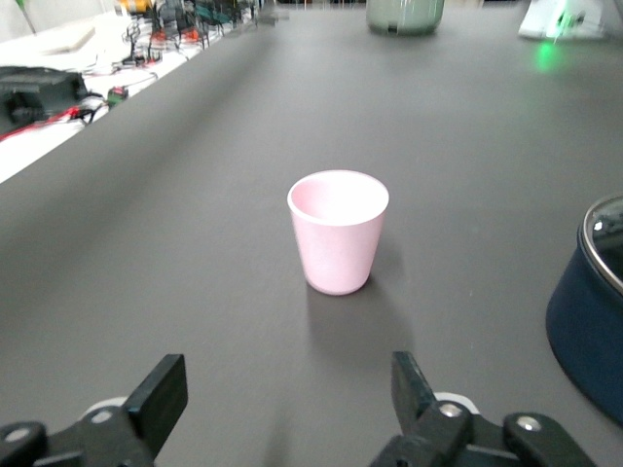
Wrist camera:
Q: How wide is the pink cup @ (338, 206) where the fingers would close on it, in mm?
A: ~64 millimeters
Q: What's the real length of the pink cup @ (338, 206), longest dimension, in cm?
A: ~10.3 centimeters
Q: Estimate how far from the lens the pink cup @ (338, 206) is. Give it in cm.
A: ~32.3 centimeters
